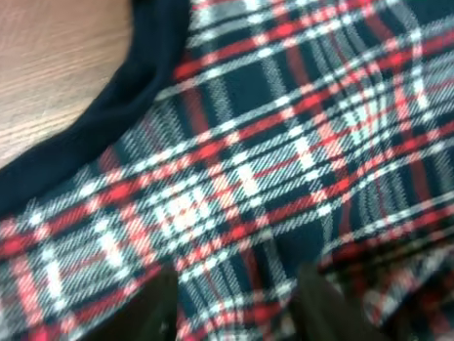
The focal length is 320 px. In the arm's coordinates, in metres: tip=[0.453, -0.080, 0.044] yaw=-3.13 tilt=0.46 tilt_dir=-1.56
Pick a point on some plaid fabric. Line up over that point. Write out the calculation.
Plaid fabric: pixel (338, 149)
Where the gripper would land: (237, 240)
Error right in the image ≈ 0.045 m
Error up in the image ≈ 0.042 m
Image right, in the arm's axes = (cos(yaw), sin(yaw)) = (cos(-3.13), sin(-3.13)) = (-1.000, -0.012)
Image up, in the arm's axes = (-sin(yaw), cos(yaw)) = (0.012, -1.000)
Move = error right × image right + error up × image up = 0.045 × (-1.000, -0.012) + 0.042 × (0.012, -1.000) = (-0.044, -0.043) m
Target = tip + move = (0.453, -0.080) + (-0.044, -0.043) = (0.409, -0.123) m
Distance to move = √((-0.044)² + (-0.043)²) = 0.062 m
Lined up to begin with (within 0.02 m)? 0.062 ≥ 0.02, so no
